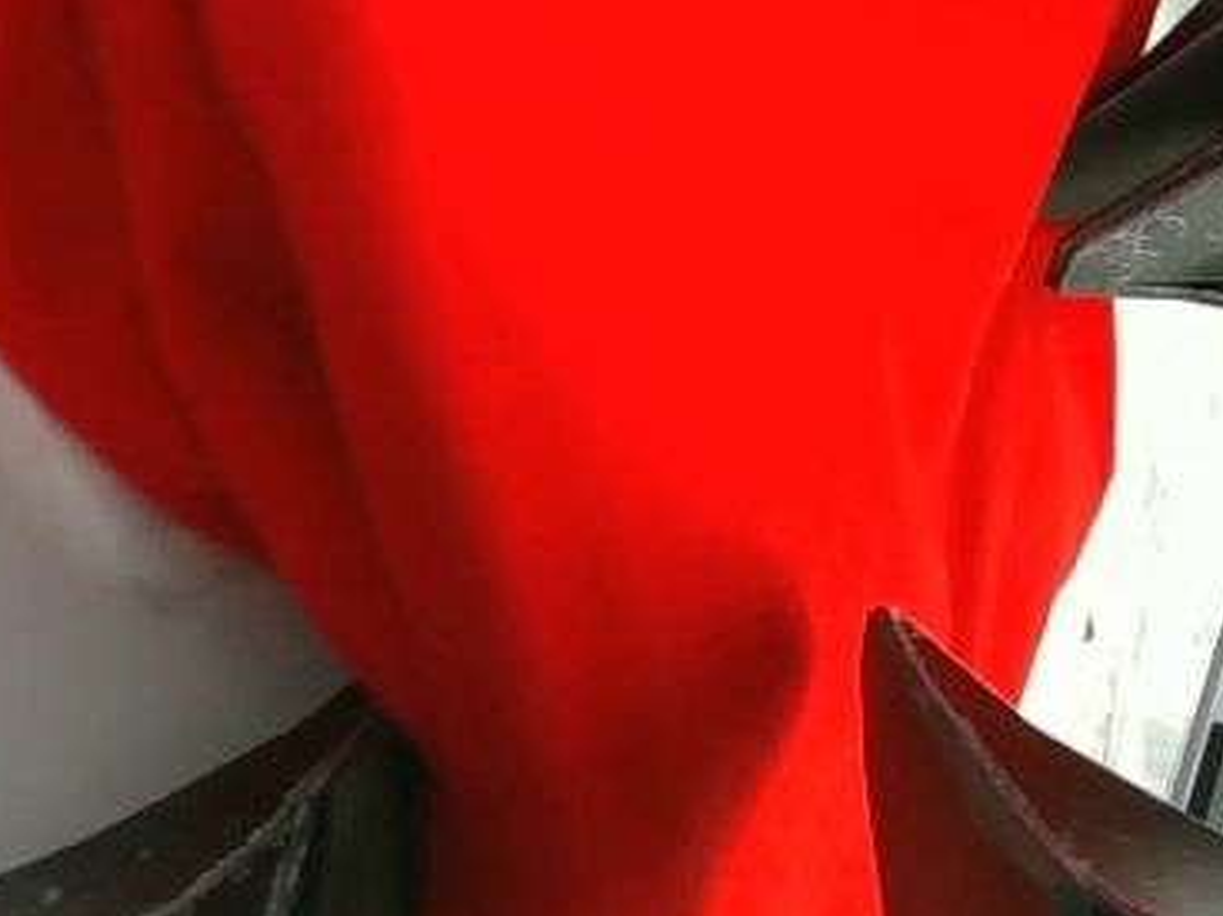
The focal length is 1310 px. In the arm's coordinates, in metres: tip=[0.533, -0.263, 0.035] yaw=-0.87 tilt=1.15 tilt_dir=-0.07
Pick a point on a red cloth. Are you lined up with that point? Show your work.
Red cloth: pixel (484, 121)
Where the gripper would land if lowered straight down: (654, 641)
Gap right in the image ≈ -0.034 m
Gap up in the image ≈ 0.054 m
Image right, in the arm's axes = (cos(yaw), sin(yaw)) = (cos(-0.87), sin(-0.87)) = (0.645, -0.764)
Image up, in the arm's axes = (-sin(yaw), cos(yaw)) = (0.764, 0.645)
Move = gap right × image right + gap up × image up = -0.034 × (0.645, -0.764) + 0.054 × (0.764, 0.645) = (0.019, 0.061) m
Target = tip + move = (0.533, -0.263) + (0.019, 0.061) = (0.552, -0.202) m
Distance to move = √(0.019² + 0.061²) = 0.064 m
Lined up (within 0.02 m)? 0.064 ≥ 0.02, so no
